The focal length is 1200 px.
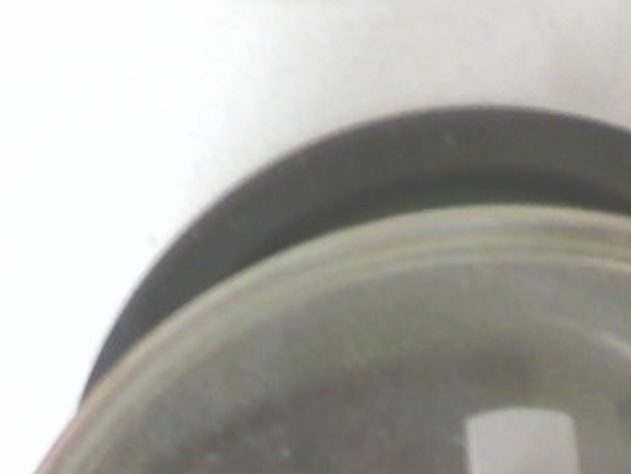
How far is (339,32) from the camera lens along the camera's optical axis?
10.52 inches

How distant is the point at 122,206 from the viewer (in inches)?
10.38

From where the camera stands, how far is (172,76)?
266 millimetres

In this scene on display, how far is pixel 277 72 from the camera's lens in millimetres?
266

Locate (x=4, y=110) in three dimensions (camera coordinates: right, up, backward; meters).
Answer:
(-0.068, 0.028, -0.264)

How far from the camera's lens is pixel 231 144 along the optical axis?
26.5 centimetres

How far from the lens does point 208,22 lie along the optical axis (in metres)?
0.267

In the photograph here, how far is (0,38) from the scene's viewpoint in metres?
0.265

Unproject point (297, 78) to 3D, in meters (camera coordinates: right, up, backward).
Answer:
(-0.004, 0.035, -0.266)

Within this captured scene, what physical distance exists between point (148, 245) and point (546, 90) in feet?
0.307

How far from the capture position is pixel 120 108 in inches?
10.44

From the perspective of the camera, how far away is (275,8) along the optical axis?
0.267 m

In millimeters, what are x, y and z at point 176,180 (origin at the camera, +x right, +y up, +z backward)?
(-31, 13, -264)

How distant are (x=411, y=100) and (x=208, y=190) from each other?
4.9 cm
